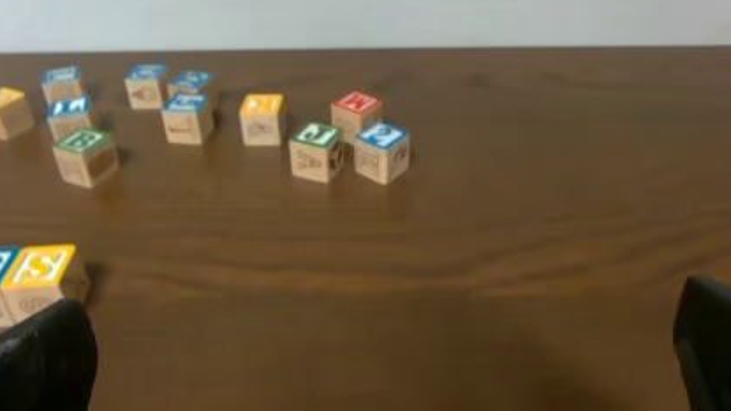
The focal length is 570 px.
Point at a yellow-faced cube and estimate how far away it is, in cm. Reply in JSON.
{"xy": [261, 110], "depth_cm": 44.4}
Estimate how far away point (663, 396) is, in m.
0.265
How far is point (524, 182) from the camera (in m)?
0.409
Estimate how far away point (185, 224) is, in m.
0.375
